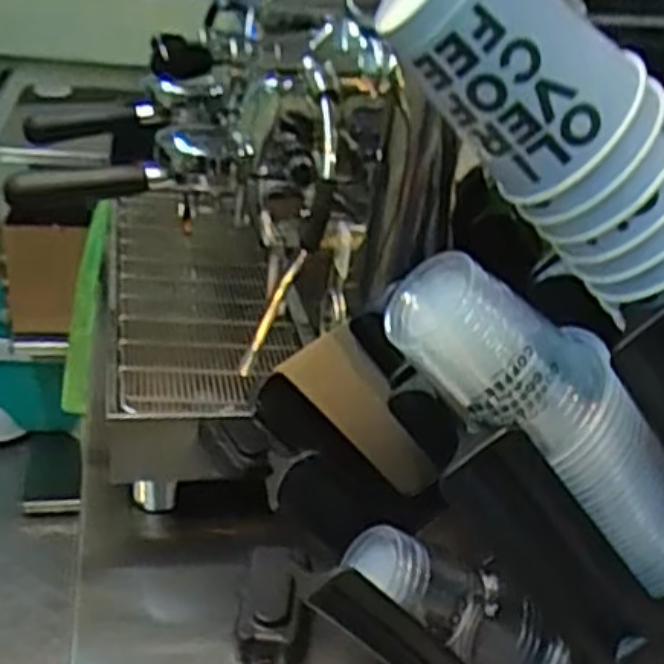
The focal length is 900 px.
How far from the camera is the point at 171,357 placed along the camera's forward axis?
0.822 metres

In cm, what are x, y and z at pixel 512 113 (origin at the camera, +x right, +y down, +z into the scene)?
(8.0, -9.6, 40.3)

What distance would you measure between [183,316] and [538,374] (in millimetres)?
493

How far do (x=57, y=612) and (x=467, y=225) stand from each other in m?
1.523

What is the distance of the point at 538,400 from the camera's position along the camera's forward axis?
465mm

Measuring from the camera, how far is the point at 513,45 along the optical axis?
1.264 ft

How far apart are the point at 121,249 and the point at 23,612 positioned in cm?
114.0

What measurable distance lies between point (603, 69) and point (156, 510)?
1.729 feet

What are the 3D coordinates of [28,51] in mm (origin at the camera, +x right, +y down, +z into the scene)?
(-683, -630, 2079)

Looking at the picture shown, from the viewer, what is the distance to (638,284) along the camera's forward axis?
45.0cm

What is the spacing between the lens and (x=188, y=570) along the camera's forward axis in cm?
76.2

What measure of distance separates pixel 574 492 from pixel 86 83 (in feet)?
5.954

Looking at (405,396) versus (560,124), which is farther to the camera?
(405,396)

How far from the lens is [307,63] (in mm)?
632

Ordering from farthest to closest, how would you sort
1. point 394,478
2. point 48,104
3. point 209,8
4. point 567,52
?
point 48,104 > point 209,8 > point 394,478 > point 567,52

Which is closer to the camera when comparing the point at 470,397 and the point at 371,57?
the point at 470,397

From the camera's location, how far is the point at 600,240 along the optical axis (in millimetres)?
435

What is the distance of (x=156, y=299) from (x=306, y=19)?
0.320m

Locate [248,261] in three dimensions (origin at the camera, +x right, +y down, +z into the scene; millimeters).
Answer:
(-95, -79, 1031)

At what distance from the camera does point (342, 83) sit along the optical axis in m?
0.631

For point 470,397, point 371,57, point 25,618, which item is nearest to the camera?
point 470,397

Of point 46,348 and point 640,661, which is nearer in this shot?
point 640,661

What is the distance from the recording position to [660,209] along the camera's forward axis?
1.392 ft
